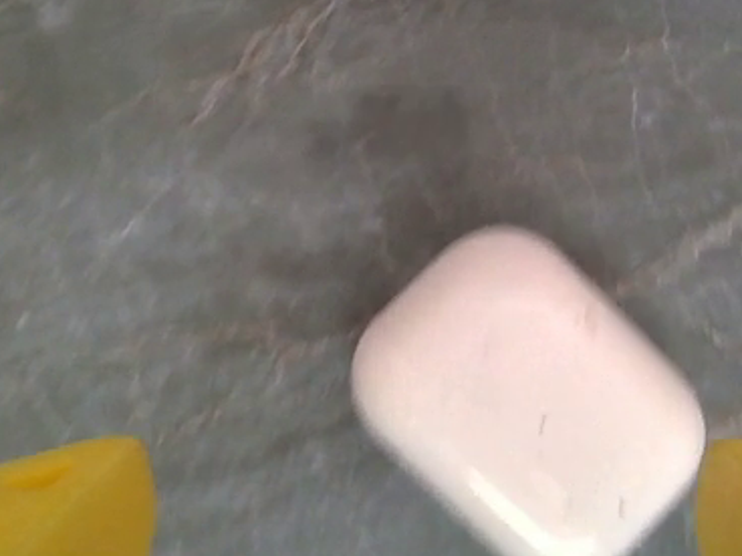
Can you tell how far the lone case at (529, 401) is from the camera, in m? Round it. The lone case at (529, 401) sits about 0.13m away.
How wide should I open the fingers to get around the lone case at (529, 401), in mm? The lone case at (529, 401): about 58mm.
